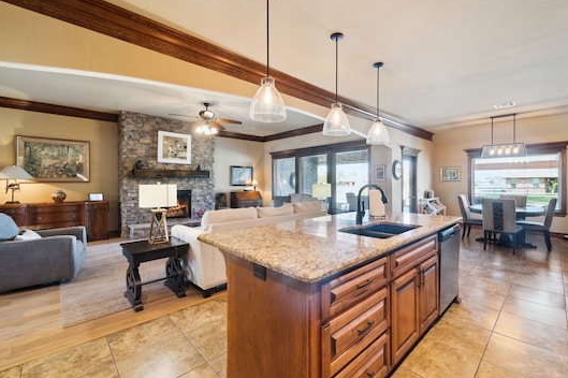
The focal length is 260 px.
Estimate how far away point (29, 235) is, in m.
3.44
